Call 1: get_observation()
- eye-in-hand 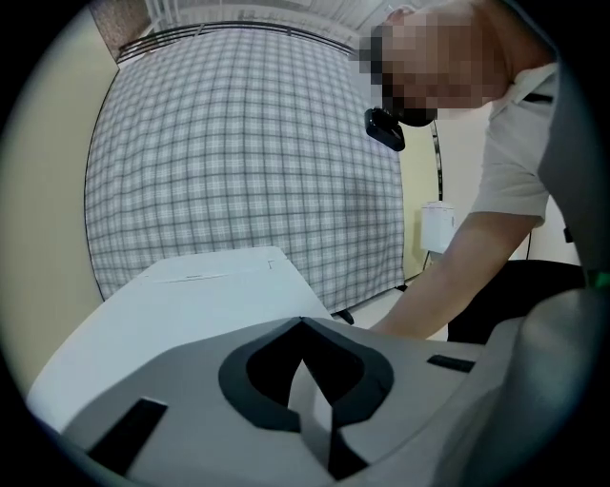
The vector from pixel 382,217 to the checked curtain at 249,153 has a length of 735 mm.
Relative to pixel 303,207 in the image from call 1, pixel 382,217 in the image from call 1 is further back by 170 mm.
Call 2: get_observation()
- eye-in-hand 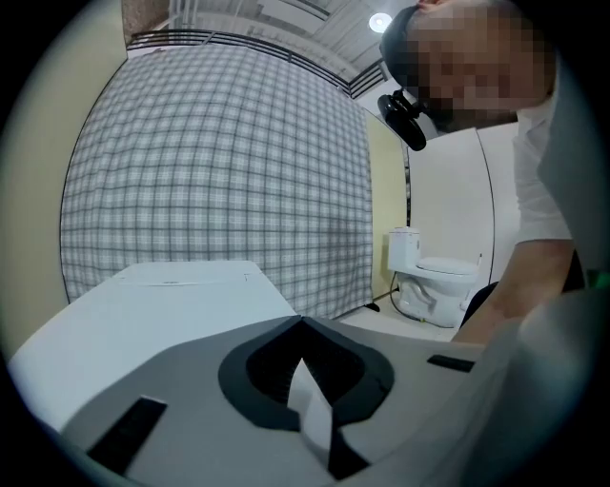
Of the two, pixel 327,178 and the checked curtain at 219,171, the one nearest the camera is the checked curtain at 219,171.
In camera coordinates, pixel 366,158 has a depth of 895 mm.
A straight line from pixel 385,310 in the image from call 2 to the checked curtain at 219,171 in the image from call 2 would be 1324 mm long.
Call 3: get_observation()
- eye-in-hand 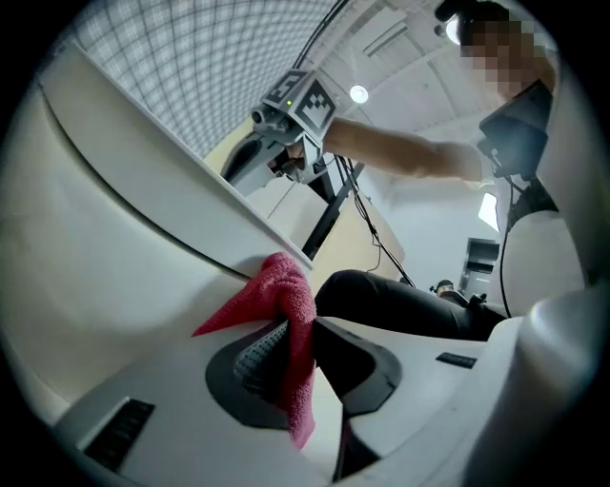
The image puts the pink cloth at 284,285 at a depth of 106 mm.
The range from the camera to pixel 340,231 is 1671 mm.
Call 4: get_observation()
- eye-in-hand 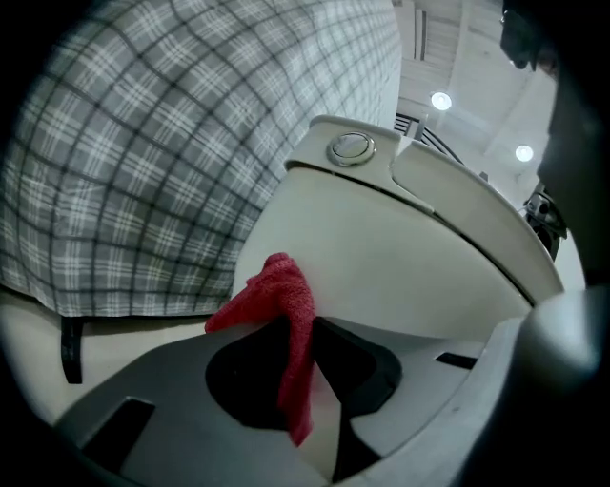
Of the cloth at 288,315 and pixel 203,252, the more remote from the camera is pixel 203,252.
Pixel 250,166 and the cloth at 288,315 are 253 mm apart.
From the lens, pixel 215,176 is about 199 mm away.
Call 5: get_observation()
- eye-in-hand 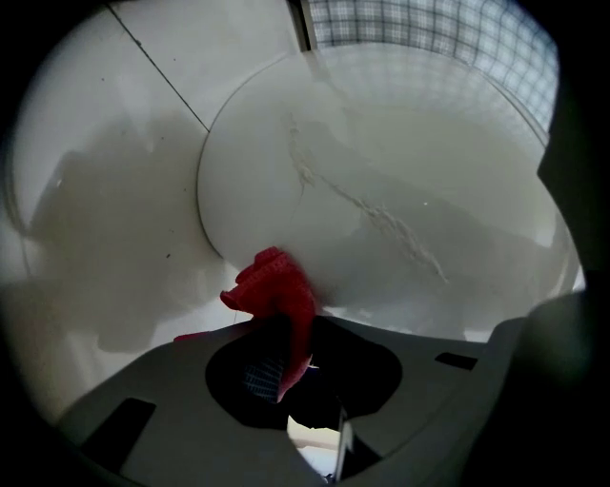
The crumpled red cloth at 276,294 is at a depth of 103 mm.
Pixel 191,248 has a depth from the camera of 151 mm.
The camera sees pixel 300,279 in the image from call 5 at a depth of 107 mm.
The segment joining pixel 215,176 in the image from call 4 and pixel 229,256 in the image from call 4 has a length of 164 mm.
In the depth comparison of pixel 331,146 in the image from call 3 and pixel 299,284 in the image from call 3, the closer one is pixel 299,284 in the image from call 3.
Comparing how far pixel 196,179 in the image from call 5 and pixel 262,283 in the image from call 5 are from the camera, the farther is pixel 196,179 in the image from call 5.
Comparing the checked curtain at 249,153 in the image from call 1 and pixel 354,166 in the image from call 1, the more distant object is pixel 354,166 in the image from call 1.
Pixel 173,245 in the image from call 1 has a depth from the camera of 432 mm.
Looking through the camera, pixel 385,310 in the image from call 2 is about 956 mm away.
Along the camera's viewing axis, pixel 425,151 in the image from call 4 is 94 mm out.
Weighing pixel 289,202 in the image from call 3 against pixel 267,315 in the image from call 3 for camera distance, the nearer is pixel 267,315 in the image from call 3.
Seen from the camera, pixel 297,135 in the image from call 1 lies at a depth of 514 mm.
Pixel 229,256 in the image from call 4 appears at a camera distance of 287 mm.
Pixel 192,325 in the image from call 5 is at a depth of 155 mm.
